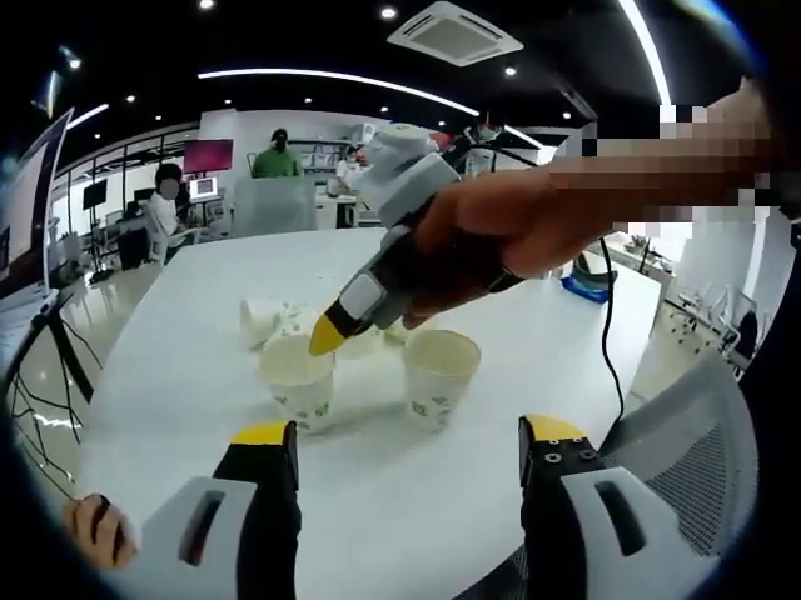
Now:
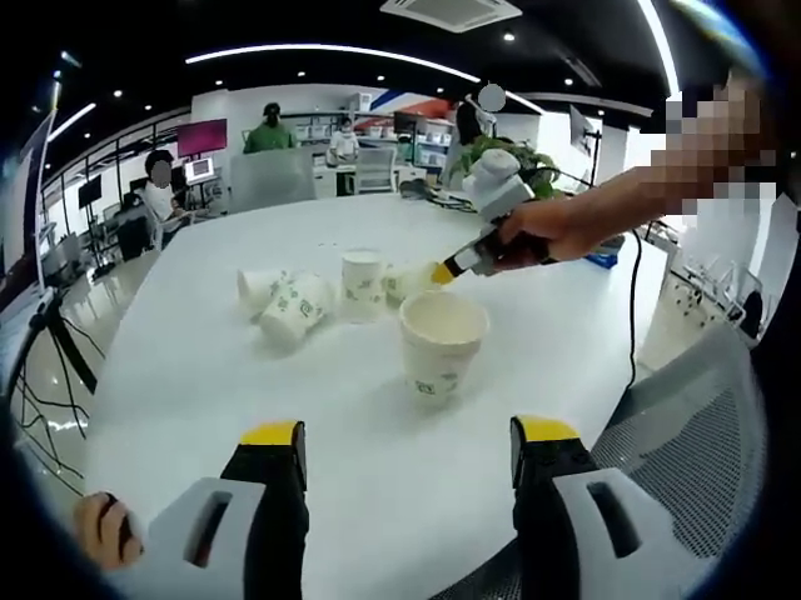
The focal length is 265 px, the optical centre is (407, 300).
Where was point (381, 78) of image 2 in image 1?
[384, 109]
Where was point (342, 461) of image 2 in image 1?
[338, 486]
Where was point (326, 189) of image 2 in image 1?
[326, 219]
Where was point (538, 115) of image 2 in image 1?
[537, 149]
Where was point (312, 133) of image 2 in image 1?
[315, 160]
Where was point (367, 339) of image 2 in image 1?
[364, 372]
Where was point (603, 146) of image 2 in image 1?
hidden
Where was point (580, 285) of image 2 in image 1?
[573, 320]
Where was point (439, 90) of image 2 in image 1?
[441, 123]
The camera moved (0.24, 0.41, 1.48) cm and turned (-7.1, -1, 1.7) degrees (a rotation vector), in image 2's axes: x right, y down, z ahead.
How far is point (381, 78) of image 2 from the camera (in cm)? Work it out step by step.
Same point in image 1: (384, 109)
Lens distortion: too large to triangulate
Depth ≈ 372.6 cm
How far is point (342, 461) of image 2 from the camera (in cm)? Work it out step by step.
Same point in image 1: (338, 486)
Lens distortion: too large to triangulate
Depth ≈ 19.0 cm
